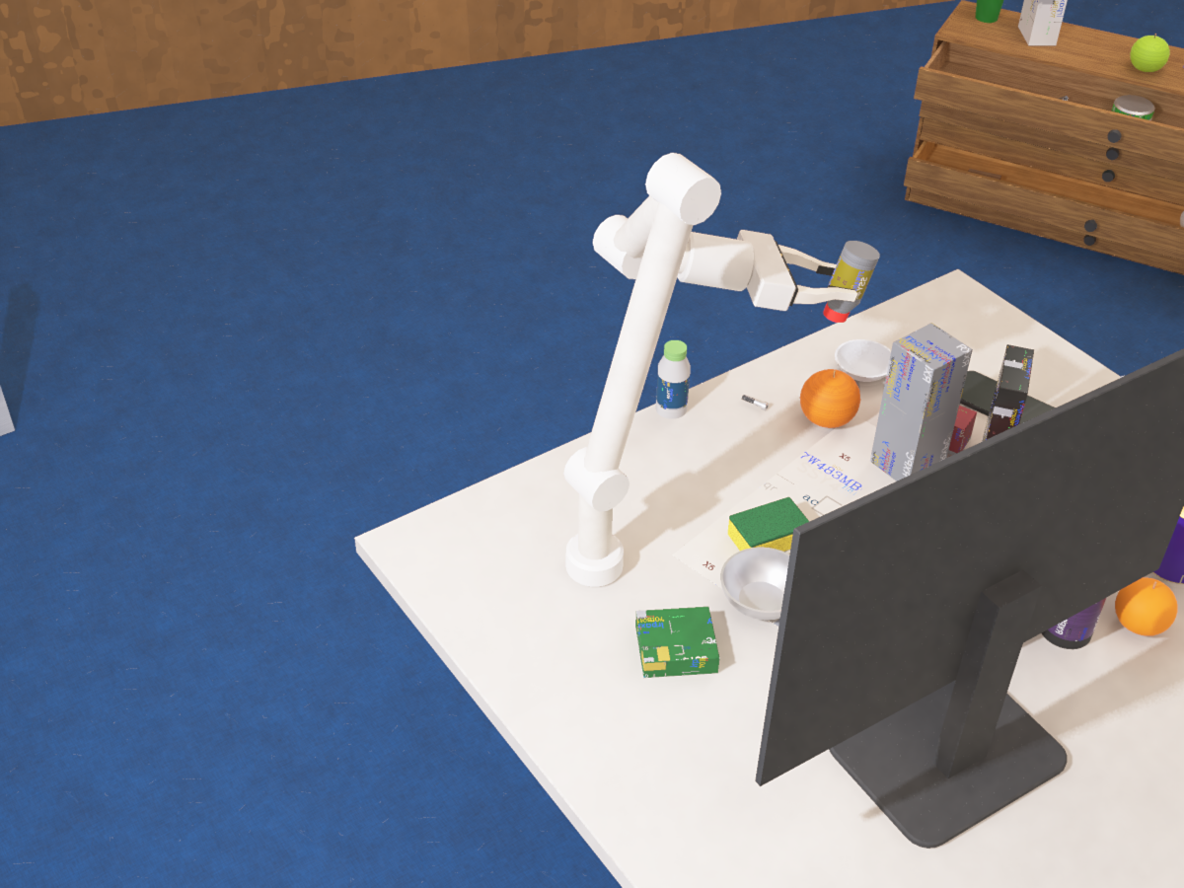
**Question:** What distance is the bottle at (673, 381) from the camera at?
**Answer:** Approx. 1.95 m

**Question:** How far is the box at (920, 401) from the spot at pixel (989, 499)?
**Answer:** Approx. 0.53 m

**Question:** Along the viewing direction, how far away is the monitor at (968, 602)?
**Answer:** Approx. 1.39 m

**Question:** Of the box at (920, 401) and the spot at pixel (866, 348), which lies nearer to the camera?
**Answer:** The box at (920, 401)

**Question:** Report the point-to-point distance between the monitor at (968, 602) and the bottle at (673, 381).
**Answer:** Approx. 0.66 m

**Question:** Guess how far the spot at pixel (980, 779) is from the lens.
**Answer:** Approx. 1.55 m

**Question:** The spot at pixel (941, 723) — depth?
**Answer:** Approx. 1.60 m

